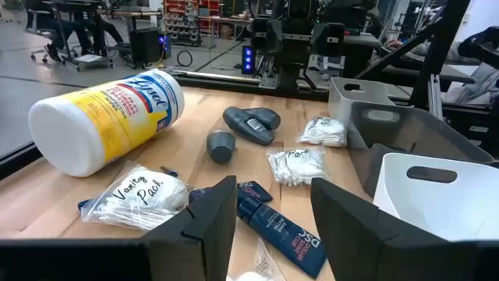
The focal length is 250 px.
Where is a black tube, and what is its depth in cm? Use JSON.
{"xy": [281, 229], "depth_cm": 26.8}
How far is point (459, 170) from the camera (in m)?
0.28
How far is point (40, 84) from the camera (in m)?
2.60
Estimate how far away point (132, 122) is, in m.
0.36
